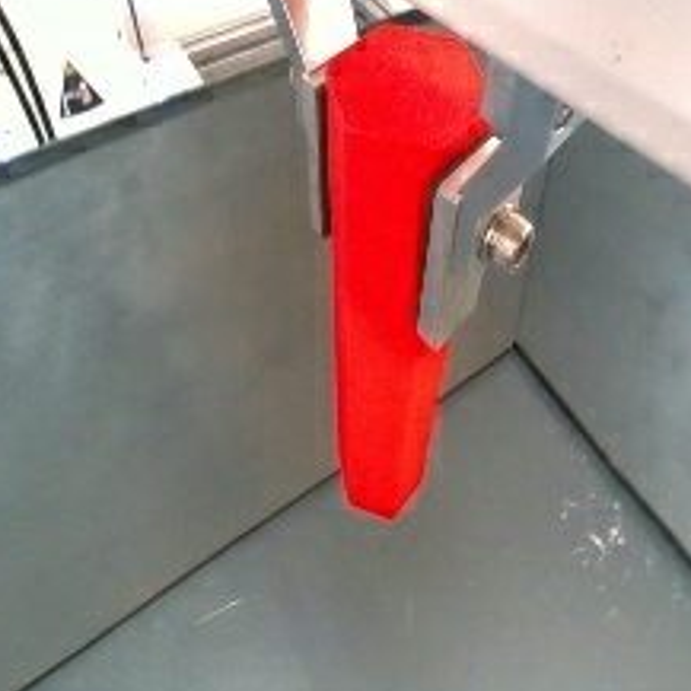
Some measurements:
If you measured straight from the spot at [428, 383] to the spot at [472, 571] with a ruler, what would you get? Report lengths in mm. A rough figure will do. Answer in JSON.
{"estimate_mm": 193}
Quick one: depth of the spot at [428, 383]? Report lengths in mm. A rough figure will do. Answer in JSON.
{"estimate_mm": 182}
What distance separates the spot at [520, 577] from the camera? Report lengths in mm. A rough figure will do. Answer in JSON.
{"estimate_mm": 331}
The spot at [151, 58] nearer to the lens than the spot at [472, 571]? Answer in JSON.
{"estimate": false}
